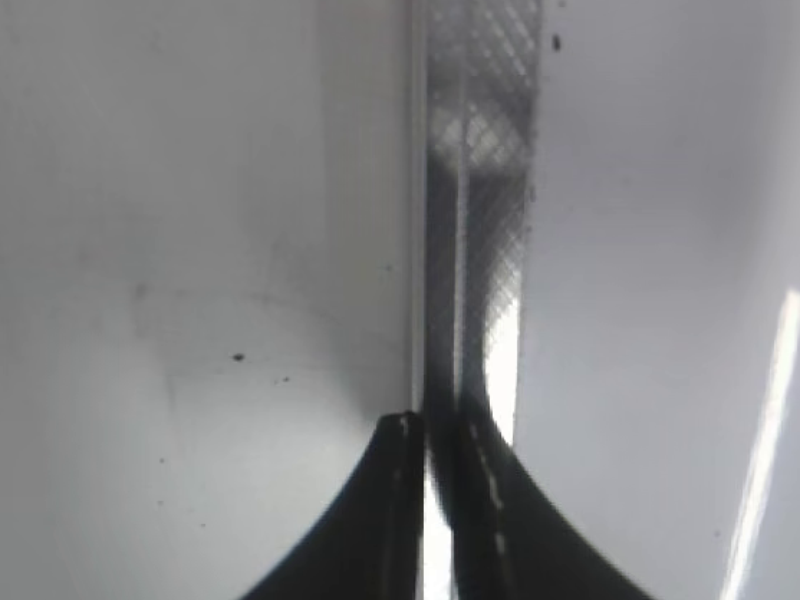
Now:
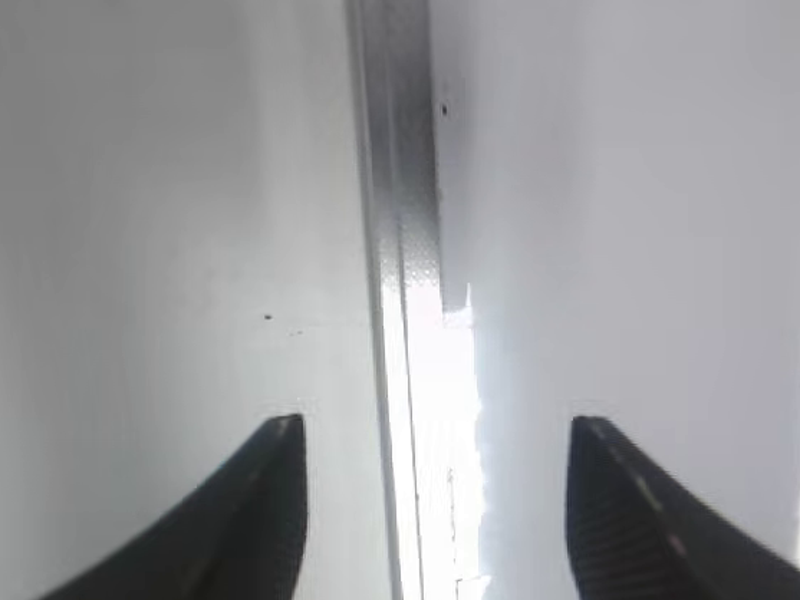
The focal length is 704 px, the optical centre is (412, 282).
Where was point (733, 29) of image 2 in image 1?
out of view
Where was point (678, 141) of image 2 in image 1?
out of view
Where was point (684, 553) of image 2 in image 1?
on the gripper
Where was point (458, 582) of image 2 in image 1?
out of view
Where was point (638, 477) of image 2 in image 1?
on the gripper
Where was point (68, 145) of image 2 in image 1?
out of view
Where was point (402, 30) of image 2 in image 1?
out of view
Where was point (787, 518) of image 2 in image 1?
out of view
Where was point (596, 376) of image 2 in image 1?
[711, 442]
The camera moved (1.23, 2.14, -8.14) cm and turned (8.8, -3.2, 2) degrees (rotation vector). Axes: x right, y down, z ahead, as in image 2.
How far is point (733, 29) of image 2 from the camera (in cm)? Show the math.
Match in image 1: out of view, so can't triangulate
Depth ~ 19.1 cm
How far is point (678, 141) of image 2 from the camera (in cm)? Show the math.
Match in image 1: out of view, so can't triangulate
Depth ~ 19.7 cm
